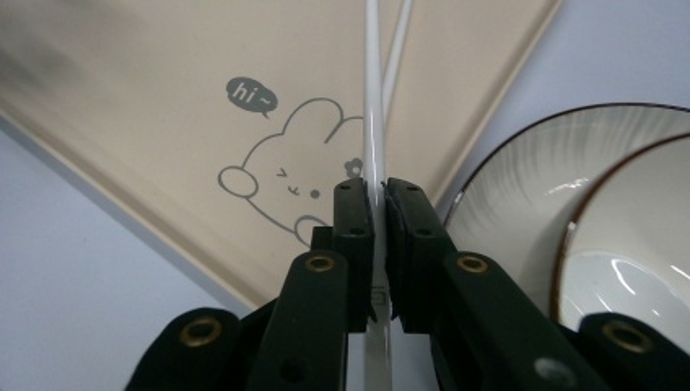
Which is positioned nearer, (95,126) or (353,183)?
(353,183)

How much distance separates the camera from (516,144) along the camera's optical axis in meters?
0.147

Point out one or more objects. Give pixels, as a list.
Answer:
- white chopstick (373, 98)

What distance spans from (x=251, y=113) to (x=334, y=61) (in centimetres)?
5.5

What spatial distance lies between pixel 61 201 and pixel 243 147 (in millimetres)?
95

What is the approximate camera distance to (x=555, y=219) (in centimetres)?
16.1

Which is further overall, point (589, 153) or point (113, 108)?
point (113, 108)

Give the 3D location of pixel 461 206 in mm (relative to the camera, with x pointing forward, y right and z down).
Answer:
(138, 46, 4)

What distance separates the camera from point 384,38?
7.93 inches

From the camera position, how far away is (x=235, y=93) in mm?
193

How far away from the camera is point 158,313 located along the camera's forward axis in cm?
15.7

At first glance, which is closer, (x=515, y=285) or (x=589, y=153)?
(x=515, y=285)

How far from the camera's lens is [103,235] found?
0.170 m

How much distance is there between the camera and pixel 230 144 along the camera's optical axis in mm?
182

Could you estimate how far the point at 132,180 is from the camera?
17.8cm

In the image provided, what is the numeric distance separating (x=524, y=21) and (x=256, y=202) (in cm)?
18.3

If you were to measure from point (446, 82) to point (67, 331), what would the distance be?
21.9cm

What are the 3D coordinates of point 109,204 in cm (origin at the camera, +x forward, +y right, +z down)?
(17.4, -11.6, 0.4)
